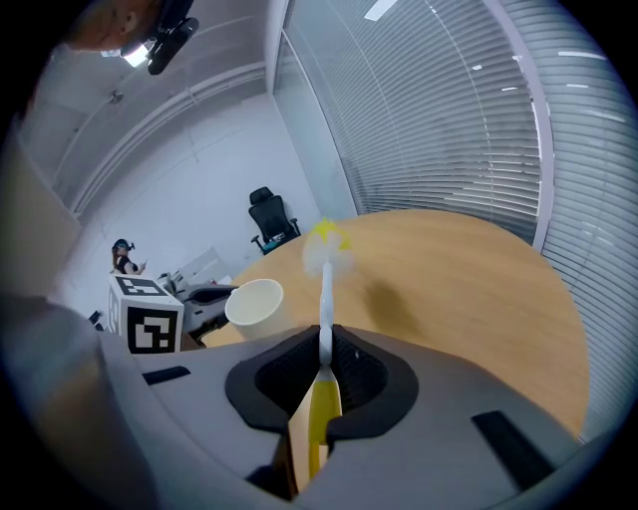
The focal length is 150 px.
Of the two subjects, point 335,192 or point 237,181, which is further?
point 237,181

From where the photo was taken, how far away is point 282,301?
0.182 meters

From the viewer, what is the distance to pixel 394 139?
0.555 m

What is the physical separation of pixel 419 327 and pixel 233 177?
2534mm

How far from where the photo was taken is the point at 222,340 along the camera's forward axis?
0.297 m

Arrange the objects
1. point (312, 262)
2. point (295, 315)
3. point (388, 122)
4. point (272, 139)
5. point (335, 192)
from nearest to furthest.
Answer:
point (312, 262) → point (295, 315) → point (388, 122) → point (335, 192) → point (272, 139)

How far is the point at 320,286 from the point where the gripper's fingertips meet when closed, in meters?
0.261

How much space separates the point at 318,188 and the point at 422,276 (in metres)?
1.711

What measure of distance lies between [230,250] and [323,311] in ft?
8.369

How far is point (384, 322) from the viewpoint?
22.4 cm

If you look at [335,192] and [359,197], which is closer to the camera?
[359,197]

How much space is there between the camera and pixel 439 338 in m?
0.164

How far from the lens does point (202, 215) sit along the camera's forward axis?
187.6 cm

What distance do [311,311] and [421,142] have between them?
701 millimetres

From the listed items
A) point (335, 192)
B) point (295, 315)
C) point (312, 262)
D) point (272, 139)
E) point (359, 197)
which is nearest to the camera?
point (312, 262)

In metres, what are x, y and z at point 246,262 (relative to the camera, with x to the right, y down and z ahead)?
(-1.301, 0.155, 2.319)

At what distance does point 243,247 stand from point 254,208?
65.8cm

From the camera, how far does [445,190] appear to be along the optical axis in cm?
47.4

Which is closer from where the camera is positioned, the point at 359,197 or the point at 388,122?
the point at 388,122

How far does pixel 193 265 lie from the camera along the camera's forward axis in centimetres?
105.3

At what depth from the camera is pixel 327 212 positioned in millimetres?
1878

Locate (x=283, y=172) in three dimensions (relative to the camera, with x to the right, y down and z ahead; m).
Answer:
(-0.613, -1.173, 2.007)

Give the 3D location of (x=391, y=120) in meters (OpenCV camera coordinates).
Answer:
(0.286, -0.583, 0.500)

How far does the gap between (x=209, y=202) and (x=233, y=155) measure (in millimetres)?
772

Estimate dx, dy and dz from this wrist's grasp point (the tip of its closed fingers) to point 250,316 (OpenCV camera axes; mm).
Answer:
(-103, 40, 92)

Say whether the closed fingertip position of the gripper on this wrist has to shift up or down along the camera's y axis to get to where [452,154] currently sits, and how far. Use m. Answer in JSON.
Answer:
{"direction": "up", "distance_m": 0.393}

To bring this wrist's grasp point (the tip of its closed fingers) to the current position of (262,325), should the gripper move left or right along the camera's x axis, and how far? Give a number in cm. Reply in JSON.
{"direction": "left", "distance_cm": 6.6}
